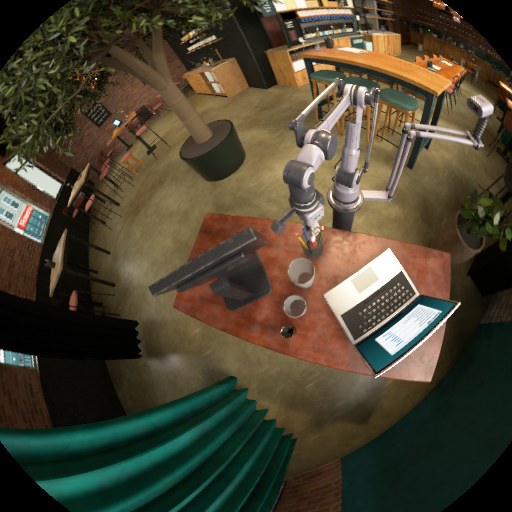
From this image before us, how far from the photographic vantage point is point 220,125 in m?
2.00

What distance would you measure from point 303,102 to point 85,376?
5645 millimetres

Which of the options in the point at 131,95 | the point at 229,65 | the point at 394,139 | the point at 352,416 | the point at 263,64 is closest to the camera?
the point at 352,416

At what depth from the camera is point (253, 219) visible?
2.898 feet

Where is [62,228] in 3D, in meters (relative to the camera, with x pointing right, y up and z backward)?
(-4.673, 0.664, -2.857)

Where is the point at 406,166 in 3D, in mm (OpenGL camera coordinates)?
(1722, 1024, -1527)

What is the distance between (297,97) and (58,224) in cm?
590.2

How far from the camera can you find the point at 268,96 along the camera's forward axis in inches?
111.72

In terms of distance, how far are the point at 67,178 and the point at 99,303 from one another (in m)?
5.05

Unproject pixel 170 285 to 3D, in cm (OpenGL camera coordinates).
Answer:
(-23.8, -8.2, -48.9)

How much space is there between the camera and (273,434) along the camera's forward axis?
1.07 meters

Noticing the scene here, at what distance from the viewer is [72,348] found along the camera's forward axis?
1.07 m

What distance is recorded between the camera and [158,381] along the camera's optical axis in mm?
1735

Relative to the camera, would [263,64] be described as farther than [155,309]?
Yes

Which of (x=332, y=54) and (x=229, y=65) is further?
(x=229, y=65)

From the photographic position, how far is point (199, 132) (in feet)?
6.06

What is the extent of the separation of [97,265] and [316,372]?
4.24 metres

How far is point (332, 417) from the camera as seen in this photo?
1.10m

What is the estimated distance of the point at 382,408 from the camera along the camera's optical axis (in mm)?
971

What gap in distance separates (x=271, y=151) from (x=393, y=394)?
9.693 feet

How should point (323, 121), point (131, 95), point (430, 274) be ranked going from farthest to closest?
point (131, 95) > point (430, 274) > point (323, 121)

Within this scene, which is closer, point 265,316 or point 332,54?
point 265,316

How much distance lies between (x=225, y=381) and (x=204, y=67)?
603.8 centimetres
